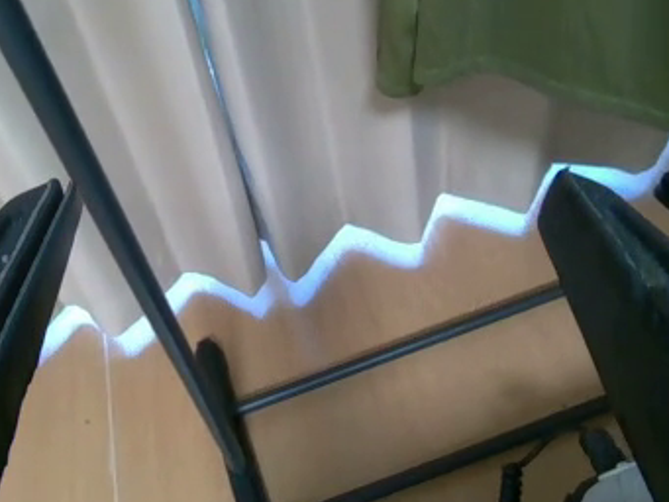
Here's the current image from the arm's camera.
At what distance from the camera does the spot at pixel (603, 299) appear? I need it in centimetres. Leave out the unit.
14.8
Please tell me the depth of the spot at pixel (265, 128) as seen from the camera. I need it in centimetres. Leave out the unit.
66.3
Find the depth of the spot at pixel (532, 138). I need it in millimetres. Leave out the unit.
849
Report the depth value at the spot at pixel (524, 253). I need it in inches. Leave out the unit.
37.7
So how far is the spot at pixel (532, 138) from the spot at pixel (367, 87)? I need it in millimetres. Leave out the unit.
274
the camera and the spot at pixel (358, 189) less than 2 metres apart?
Yes.
